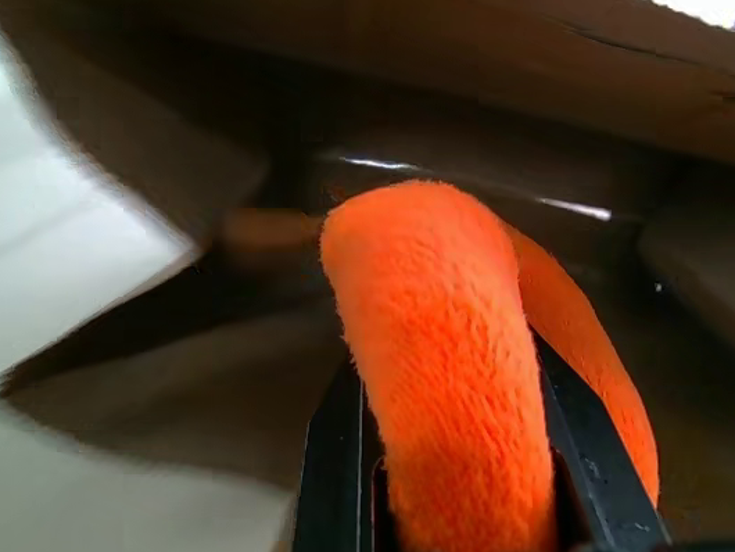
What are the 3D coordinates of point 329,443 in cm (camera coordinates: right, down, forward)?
(-0.5, 2.1, 6.9)

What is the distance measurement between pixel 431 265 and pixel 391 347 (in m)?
0.011

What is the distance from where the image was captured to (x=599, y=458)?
62 mm

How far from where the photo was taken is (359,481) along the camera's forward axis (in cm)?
6.3

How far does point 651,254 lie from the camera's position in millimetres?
180

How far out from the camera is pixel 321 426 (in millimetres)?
72

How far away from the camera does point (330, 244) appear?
7.5 centimetres

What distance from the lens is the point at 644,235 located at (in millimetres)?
189

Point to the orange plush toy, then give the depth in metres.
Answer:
[431,359], 0.060 metres

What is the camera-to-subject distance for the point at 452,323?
0.201ft

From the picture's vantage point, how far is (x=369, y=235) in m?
0.068

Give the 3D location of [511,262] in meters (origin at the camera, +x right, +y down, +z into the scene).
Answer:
(0.019, -0.002, 0.072)
